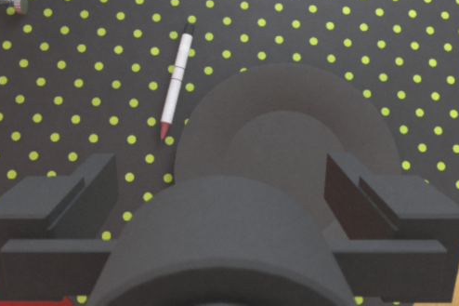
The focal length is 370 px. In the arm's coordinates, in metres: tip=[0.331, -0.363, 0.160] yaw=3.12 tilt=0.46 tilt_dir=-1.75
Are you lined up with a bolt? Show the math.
Bolt: pixel (17, 4)
Going straight down, the gripper lands at: (204, 189)
Gap right in the picture ≈ -0.201 m
Gap up in the picture ≈ 0.196 m
Picture right, in the arm's axes = (cos(yaw), sin(yaw)) = (cos(3.12), sin(3.12)) = (-1.000, 0.022)
Picture up, in the arm's axes = (-sin(yaw), cos(yaw)) = (-0.022, -1.000)
Move = gap right · picture right + gap up · picture up = -0.201 · (-1.000, 0.022) + 0.196 · (-0.022, -1.000) = (0.197, -0.200) m
New position = tip + move = (0.331, -0.363) + (0.197, -0.200) = (0.528, -0.563) m
Distance to move = √(0.197² + (-0.200)²) = 0.281 m
Lined up (within 0.02 m)? 0.281 ≥ 0.02, so no
